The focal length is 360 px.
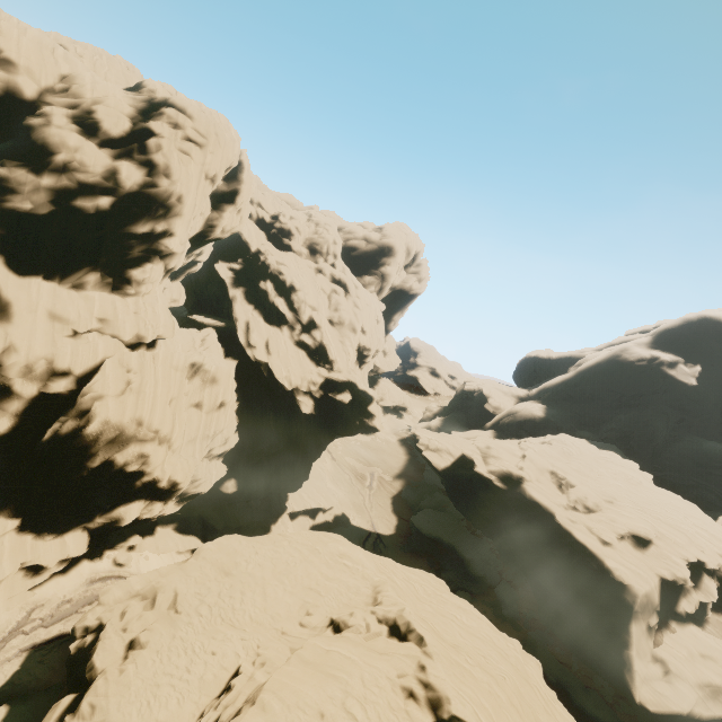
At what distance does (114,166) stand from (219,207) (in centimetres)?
1093

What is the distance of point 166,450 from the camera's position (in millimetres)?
29844

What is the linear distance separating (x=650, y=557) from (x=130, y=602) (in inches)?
1755

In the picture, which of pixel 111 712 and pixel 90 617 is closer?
pixel 111 712

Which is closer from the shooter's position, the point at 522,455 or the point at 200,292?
the point at 522,455

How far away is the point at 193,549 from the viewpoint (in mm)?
36469

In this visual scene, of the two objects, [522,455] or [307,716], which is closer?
[307,716]

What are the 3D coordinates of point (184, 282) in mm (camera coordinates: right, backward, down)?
(-25874, -52906, -11491)

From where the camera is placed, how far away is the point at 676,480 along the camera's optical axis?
5441cm

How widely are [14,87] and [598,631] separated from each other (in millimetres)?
63244

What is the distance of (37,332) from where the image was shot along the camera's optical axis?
23500 mm

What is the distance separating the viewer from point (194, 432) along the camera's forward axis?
34656 millimetres

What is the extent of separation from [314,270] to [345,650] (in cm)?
4939

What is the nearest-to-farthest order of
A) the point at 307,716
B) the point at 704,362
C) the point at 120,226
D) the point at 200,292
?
1. the point at 307,716
2. the point at 120,226
3. the point at 200,292
4. the point at 704,362

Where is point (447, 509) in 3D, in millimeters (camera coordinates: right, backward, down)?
(14247, -59594, 24489)

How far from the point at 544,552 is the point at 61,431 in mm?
44624

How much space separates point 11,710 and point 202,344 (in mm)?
29769

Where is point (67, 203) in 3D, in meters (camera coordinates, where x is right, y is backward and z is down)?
(-20.02, -24.59, -10.72)

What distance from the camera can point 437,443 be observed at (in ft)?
173

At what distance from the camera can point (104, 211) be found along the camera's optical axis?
25.7 meters

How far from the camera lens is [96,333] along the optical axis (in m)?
26.2

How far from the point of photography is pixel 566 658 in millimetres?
33125

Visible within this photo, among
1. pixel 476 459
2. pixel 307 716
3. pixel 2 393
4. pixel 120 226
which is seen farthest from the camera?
pixel 476 459
